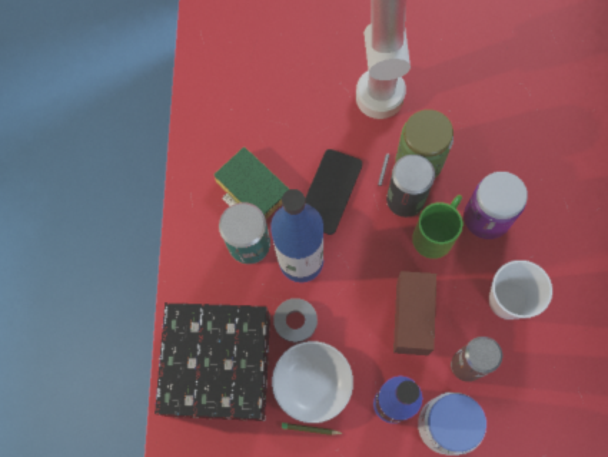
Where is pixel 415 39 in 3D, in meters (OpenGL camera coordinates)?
(0.204, 0.346, -1.333)

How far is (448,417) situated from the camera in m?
1.02

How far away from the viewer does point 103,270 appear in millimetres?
2031

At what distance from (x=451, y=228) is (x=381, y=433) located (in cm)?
35.6

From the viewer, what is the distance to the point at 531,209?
122.6cm

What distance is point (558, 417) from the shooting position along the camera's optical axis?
112.0 cm

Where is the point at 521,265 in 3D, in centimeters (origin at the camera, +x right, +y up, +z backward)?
(33.9, -5.8, -112.0)

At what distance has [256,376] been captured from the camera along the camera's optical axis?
3.524ft

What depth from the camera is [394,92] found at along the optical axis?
4.114 ft

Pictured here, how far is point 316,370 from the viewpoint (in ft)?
3.77

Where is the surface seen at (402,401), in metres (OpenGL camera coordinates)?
(0.127, -0.222, -0.910)

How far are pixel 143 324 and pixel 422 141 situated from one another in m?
1.13

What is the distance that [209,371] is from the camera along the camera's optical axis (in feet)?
3.54

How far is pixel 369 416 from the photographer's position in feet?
3.70
